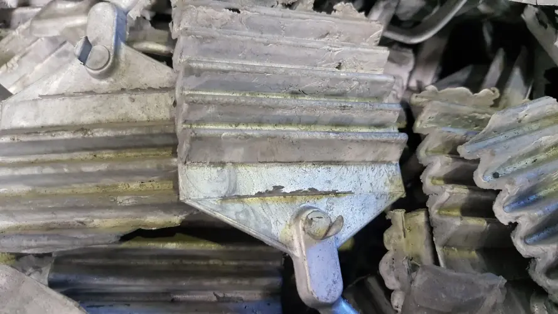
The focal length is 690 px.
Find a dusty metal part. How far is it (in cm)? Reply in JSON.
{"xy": [457, 189], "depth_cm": 33.2}
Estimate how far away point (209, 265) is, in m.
0.368
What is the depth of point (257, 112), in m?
0.315
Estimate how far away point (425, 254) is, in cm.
34.3
